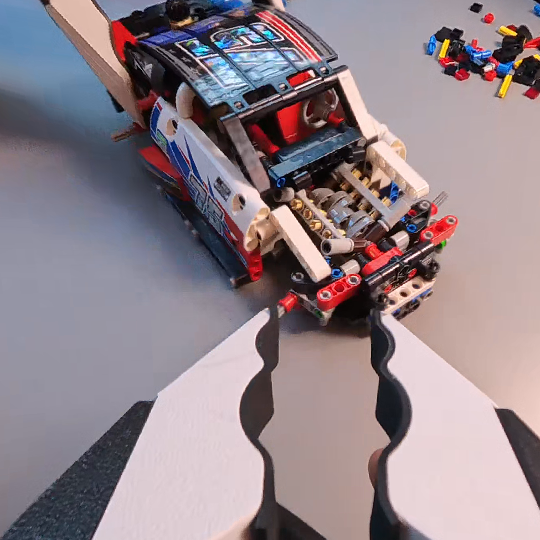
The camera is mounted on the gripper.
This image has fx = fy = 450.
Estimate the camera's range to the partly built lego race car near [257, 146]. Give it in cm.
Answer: 23.7 cm
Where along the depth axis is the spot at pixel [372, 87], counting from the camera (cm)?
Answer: 34.5 cm
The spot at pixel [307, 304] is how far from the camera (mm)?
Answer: 217 mm
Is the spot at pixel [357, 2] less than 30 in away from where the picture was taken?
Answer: Yes
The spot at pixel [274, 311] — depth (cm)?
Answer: 13.9 cm
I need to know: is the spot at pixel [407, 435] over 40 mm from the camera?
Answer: Yes
